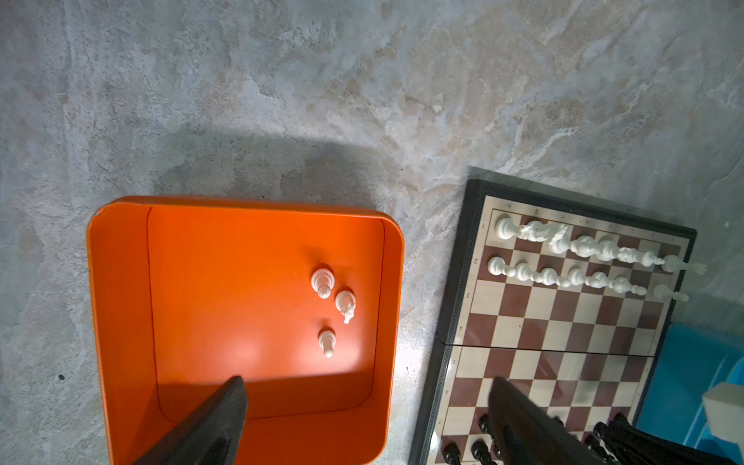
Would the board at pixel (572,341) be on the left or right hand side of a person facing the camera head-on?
Left.
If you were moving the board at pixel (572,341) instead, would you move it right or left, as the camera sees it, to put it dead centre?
Left.
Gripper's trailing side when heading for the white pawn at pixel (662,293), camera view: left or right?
Left.
